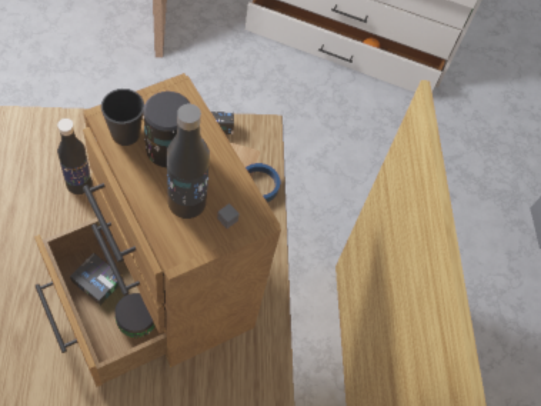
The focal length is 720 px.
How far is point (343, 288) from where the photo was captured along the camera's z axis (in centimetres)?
243.2

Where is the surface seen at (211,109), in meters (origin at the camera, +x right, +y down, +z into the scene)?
(-0.235, -0.371, 2.845)

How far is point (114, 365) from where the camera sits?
1.323 metres

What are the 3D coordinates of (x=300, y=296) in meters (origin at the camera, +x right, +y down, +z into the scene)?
(0.097, 0.319, 2.500)

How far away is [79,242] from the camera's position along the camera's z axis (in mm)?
1469

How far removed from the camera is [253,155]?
5.560ft

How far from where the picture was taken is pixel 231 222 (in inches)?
42.96

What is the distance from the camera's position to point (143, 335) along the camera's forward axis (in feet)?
4.661

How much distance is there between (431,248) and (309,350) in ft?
3.093

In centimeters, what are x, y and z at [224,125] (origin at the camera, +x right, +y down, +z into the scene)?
(-10.9, -18.2, 168.2)

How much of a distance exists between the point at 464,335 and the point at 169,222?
0.630 metres

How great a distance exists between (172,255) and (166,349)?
0.398m

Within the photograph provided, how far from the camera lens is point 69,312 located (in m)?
1.311

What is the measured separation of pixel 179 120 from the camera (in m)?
0.912

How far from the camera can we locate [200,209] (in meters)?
1.091
